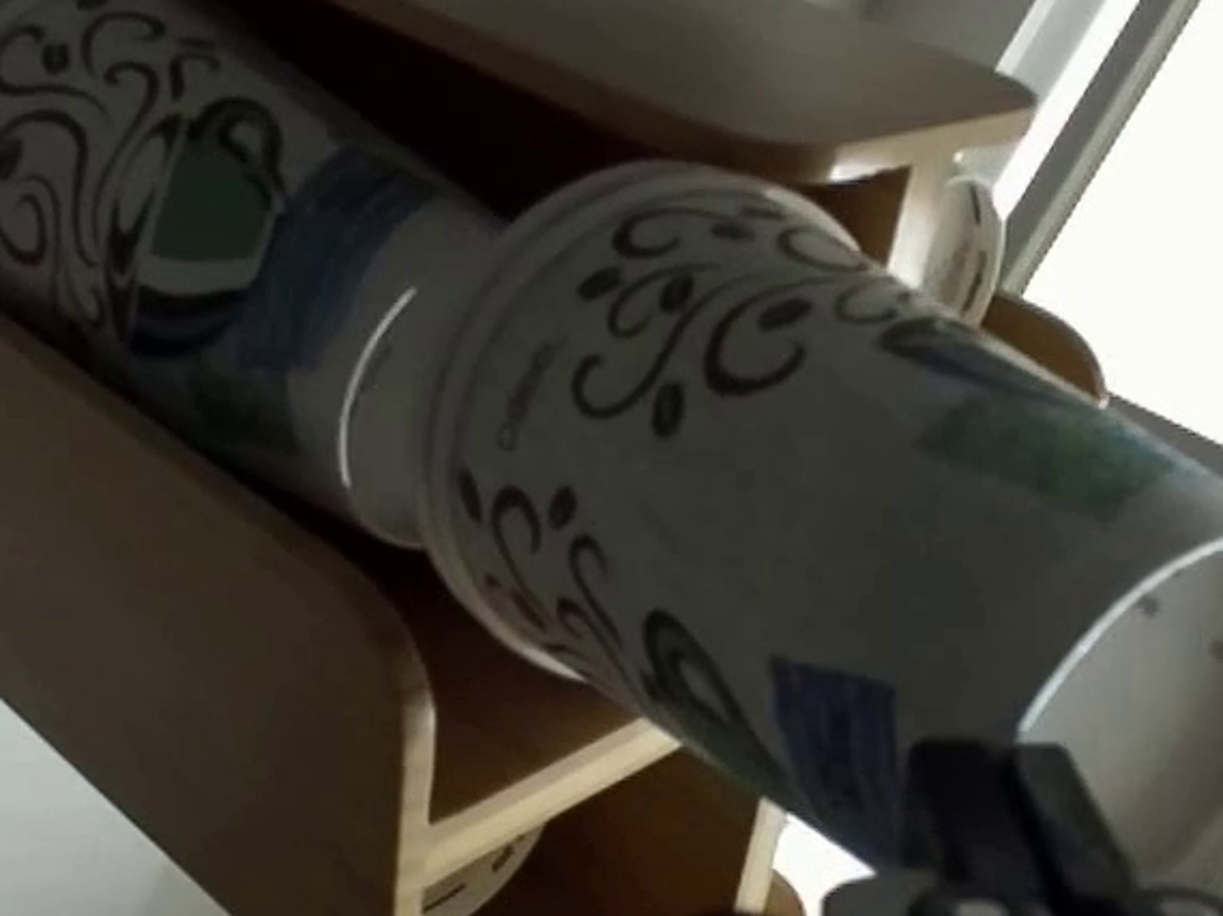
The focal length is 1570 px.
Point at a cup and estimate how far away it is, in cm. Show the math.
Position in the image: (786, 515)
Endpoints: (742, 782), (1001, 345)
Size in the image = sqrt((1001 - 742)**2 + (782 - 345)**2) = 508 px
True size ~ 6.3 cm
Distance from the camera = focal length * true size / size in the image = 1570 * 6.3 / 508 = 19.5 cm
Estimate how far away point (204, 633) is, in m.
0.279
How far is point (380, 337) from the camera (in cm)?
25.6
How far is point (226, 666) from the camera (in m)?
0.278
